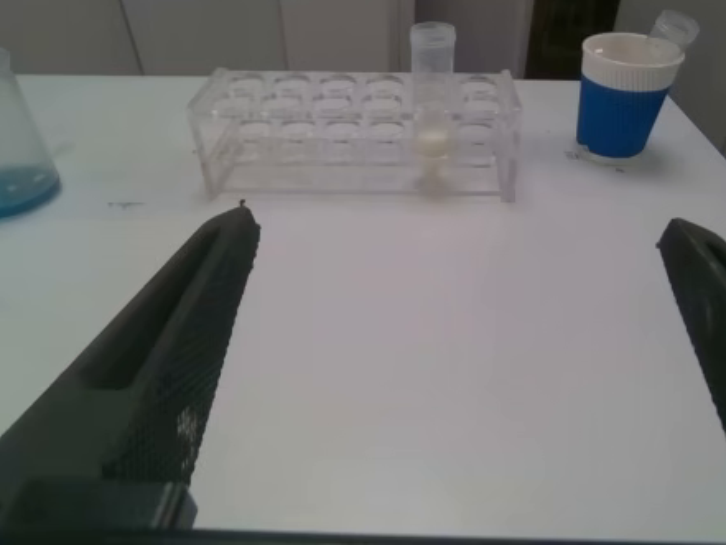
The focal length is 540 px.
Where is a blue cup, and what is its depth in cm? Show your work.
Location: (618, 86)
Opposite edges: (625, 159), (635, 34)
Span in the image = √((635 − 625)² + (159 − 34)²) = 125 px
Real span ≈ 10.3 cm
Depth = focal length × real span ÷ span in the image = 540 × 10.3 ÷ 125 = 44.5 cm
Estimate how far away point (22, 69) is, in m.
1.26
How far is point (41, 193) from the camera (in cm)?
40.4
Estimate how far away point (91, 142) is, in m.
0.49
